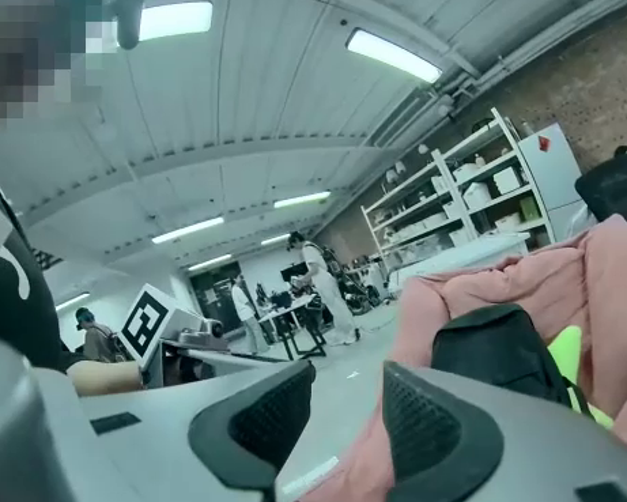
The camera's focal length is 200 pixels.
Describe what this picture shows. A gripper's two dark fingers point into a large workshop-like room with pink fabric on the right, storage shelves along the wall, and people around tables in the background.
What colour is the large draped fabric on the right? Pink
Quick check: how far is the backpack at pixel <495, 343> from pixel <456, 117>? 3.76 meters
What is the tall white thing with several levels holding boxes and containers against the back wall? It is a shelving unit.
